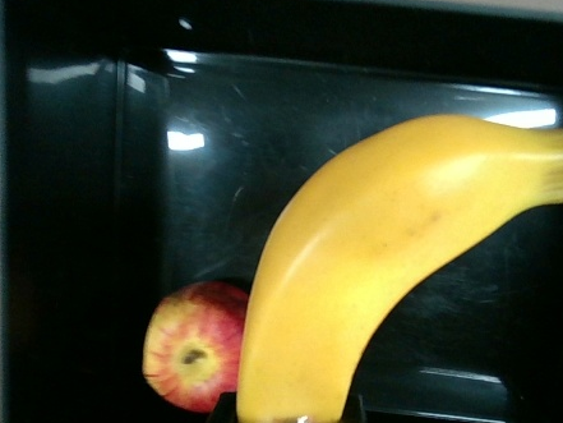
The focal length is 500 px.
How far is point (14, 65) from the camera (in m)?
0.210
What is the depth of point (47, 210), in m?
0.243
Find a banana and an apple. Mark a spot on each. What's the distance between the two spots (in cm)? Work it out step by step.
Banana: pixel (393, 221), depth: about 12.7 cm
Apple: pixel (195, 363), depth: about 26.9 cm
Offset in the image plane: about 11.0 cm
Depth offset = 26.9 - 12.7 = 14.2 cm
Distance = sqrt(offset in the image plane^2 + depth offset^2) = sqrt(11.0^2 + 14.2^2) = 18.0 cm
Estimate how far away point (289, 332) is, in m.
0.131
